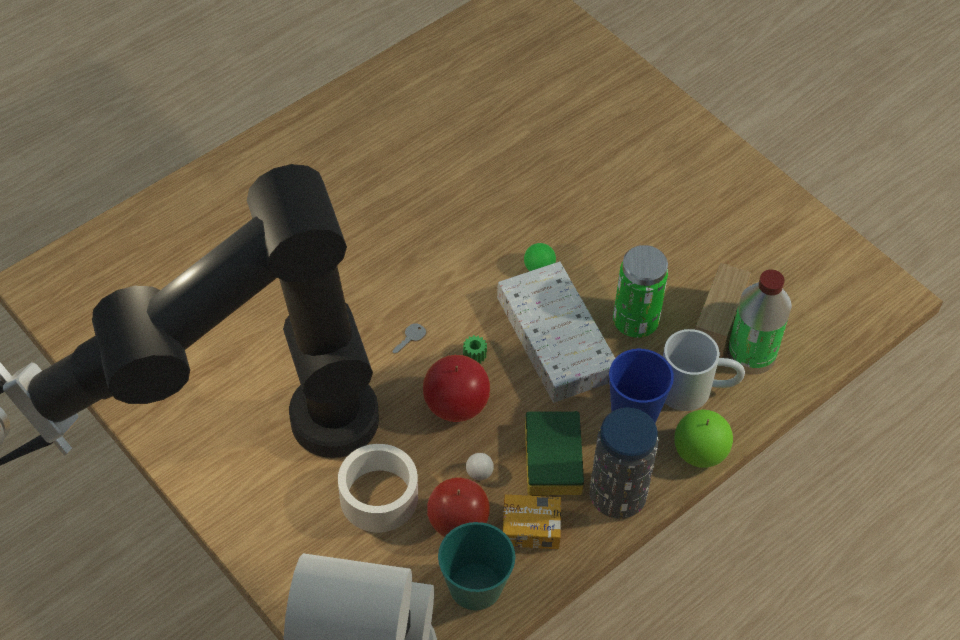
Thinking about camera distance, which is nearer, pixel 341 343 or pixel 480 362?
pixel 341 343

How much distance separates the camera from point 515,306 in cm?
208.5

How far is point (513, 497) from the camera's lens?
1.929 m

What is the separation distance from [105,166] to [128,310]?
1760 millimetres

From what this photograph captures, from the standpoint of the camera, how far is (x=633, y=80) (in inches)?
93.36

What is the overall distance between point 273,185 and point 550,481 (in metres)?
0.524

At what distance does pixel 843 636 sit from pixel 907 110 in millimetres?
1253

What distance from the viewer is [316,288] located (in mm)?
1737

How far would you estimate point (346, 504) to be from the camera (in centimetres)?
191.2

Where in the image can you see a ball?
(479, 466)

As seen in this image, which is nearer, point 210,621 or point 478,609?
point 478,609

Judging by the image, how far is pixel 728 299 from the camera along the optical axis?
206.3 cm

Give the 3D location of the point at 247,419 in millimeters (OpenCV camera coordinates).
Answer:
(-291, 125, 2022)

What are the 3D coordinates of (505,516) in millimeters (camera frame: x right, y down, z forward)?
(30, 233, 1914)

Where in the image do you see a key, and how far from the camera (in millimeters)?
(411, 336), 2096 millimeters

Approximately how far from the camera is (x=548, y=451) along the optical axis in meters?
1.967

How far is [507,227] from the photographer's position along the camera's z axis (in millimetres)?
2207

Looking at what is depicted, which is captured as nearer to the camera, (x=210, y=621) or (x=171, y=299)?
(x=171, y=299)

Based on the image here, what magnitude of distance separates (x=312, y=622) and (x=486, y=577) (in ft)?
1.639
